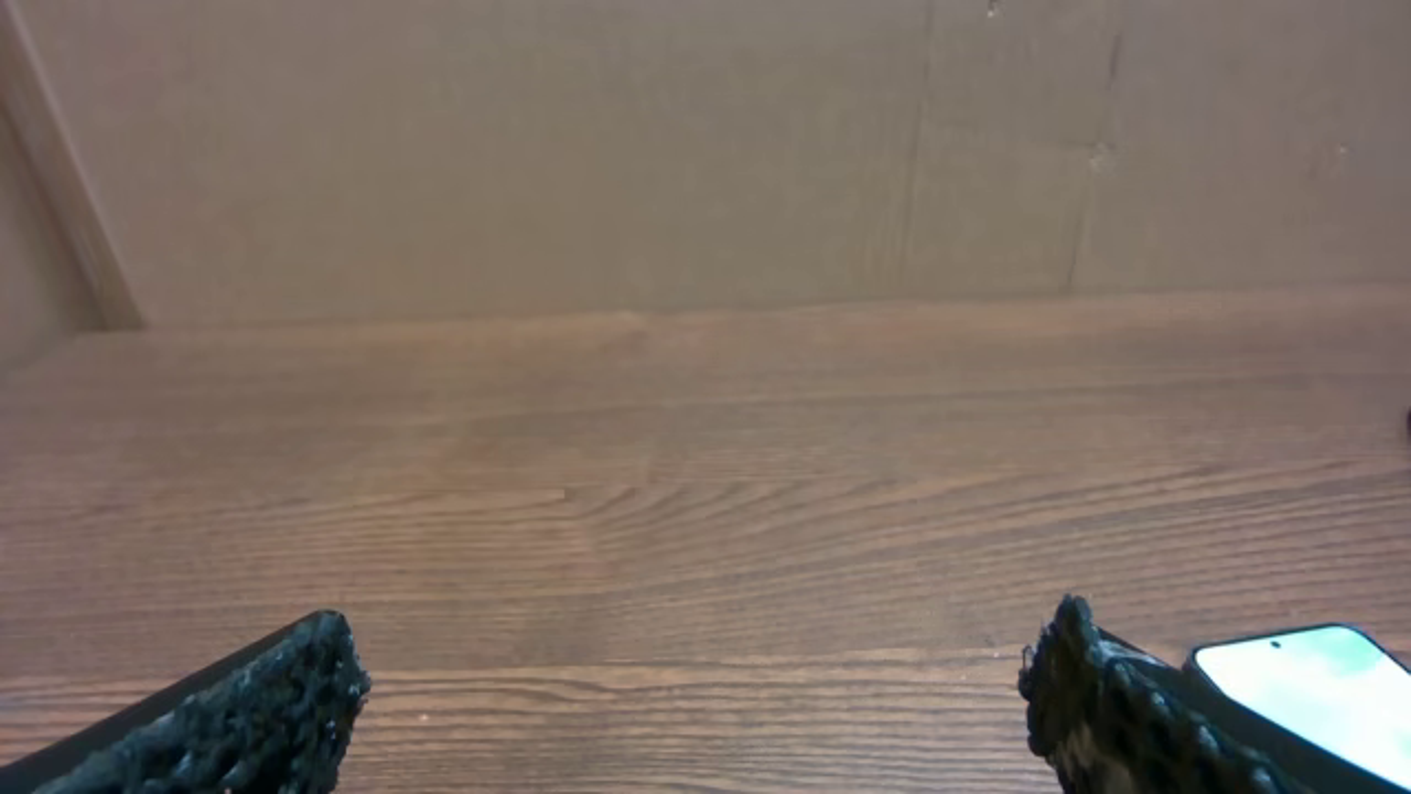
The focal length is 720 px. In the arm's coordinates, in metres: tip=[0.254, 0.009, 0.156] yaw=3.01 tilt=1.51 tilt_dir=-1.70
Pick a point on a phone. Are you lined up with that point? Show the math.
Phone: pixel (1315, 676)
Spot straight below the gripper: below the picture
Offset right in the picture ≈ 0.229 m
Offset up in the picture ≈ 0.119 m
Picture right, in the arm's axes = (cos(yaw), sin(yaw)) = (cos(3.01), sin(3.01)) = (-0.991, 0.131)
Picture up, in the arm's axes = (-sin(yaw), cos(yaw)) = (-0.131, -0.991)
Move = offset right * picture right + offset up * picture up = 0.229 * (-0.991, 0.131) + 0.119 * (-0.131, -0.991) = (-0.243, -0.088) m
Goal = tip + move = (0.254, 0.009) + (-0.243, -0.088) = (0.011, -0.079) m
Length of the move = sqrt((-0.243)^2 + (-0.088)^2) = 0.258 m
Lined up (within 0.02 m)? 0.258 >= 0.02, so no
